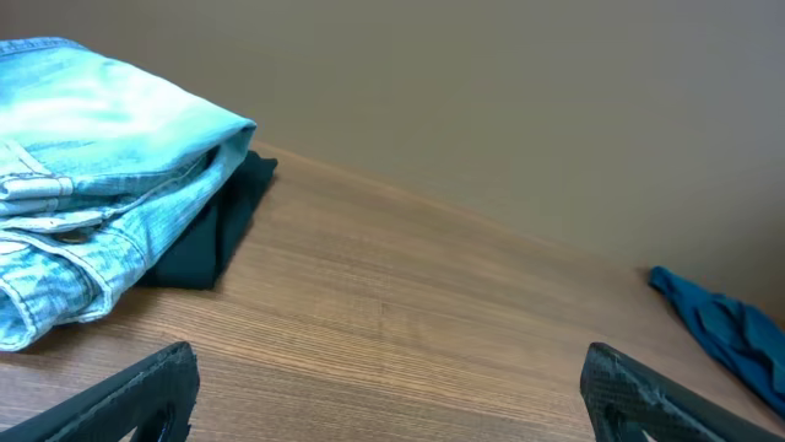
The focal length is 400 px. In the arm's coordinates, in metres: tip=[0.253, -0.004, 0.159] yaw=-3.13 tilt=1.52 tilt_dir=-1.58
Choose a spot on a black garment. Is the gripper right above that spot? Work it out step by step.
Black garment: at (189, 268)
Going straight down, the gripper lands: below the image
Error right in the image ≈ -0.107 m
Error up in the image ≈ 0.184 m
Image right, in the arm's axes = (cos(yaw), sin(yaw)) = (cos(-3.13), sin(-3.13)) = (-1.000, -0.012)
Image up, in the arm's axes = (-sin(yaw), cos(yaw)) = (0.012, -1.000)
Move = error right * image right + error up * image up = -0.107 * (-1.000, -0.012) + 0.184 * (0.012, -1.000) = (0.109, -0.183) m
Goal = tip + move = (0.253, -0.004) + (0.109, -0.183) = (0.362, -0.187) m
Distance to move = sqrt(0.109^2 + (-0.183)^2) = 0.213 m
Lined up (within 0.02 m)? 0.213 >= 0.02, so no
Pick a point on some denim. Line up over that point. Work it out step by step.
Denim: at (124, 149)
Going straight down, the gripper lands: below the image
Error right in the image ≈ -0.189 m
Error up in the image ≈ 0.237 m
Image right, in the arm's axes = (cos(yaw), sin(yaw)) = (cos(-3.13), sin(-3.13)) = (-1.000, -0.012)
Image up, in the arm's axes = (-sin(yaw), cos(yaw)) = (0.012, -1.000)
Move = error right * image right + error up * image up = -0.189 * (-1.000, -0.012) + 0.237 * (0.012, -1.000) = (0.192, -0.235) m
Goal = tip + move = (0.253, -0.004) + (0.192, -0.235) = (0.445, -0.239) m
Distance to move = sqrt(0.192^2 + (-0.235)^2) = 0.303 m
Lined up already (within 0.02 m)? 0.303 >= 0.02, so no
